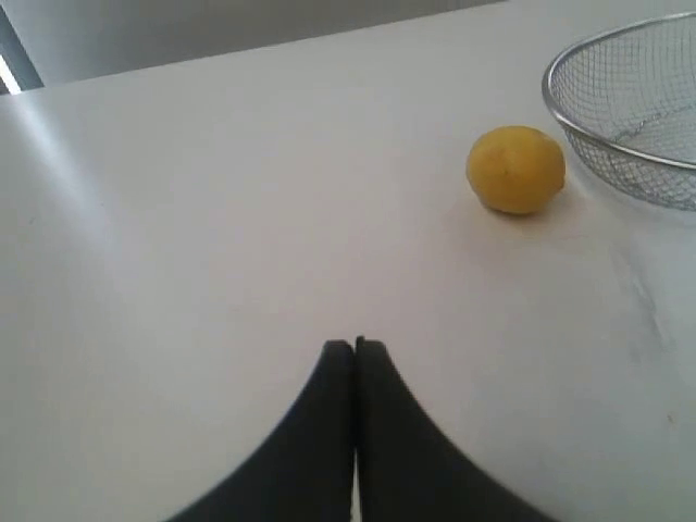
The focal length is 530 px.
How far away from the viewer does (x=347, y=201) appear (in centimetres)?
40.5

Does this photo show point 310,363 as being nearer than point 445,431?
No

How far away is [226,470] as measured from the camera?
24.8 centimetres

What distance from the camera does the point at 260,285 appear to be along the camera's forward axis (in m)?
0.344

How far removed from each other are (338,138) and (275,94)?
0.424ft

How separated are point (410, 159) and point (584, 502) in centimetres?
28.3

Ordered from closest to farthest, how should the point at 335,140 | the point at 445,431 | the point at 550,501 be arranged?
1. the point at 550,501
2. the point at 445,431
3. the point at 335,140

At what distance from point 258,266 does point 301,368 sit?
94mm

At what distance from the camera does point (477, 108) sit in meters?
0.490

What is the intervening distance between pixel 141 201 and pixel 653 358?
374 millimetres

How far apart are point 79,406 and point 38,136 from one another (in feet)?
1.240

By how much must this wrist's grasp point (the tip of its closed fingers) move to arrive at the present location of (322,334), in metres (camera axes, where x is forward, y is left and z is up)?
(0.186, 0.015, -0.024)

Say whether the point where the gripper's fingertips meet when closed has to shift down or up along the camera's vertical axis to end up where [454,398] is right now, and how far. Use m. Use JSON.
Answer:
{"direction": "down", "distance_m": 0.047}

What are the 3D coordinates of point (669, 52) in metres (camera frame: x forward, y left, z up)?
(0.444, -0.265, 0.151)

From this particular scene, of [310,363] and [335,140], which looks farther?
[335,140]

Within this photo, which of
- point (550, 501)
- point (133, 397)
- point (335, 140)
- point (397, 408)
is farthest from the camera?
point (335, 140)

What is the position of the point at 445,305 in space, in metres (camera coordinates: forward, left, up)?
(0.312, -0.058, -0.040)

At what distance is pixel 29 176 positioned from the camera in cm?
49.6

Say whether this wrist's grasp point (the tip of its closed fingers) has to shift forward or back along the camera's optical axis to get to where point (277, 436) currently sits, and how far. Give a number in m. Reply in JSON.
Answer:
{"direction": "back", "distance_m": 0.039}

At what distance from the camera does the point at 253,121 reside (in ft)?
1.734

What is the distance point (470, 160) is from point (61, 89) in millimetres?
535

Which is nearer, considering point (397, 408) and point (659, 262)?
point (397, 408)

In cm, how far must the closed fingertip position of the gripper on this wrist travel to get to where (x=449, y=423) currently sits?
15.1

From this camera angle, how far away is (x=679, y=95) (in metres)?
0.441

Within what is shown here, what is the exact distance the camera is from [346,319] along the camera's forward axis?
313 millimetres

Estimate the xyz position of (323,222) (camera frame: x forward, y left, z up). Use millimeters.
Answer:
(389, 17, 11)

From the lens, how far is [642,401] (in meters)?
0.251
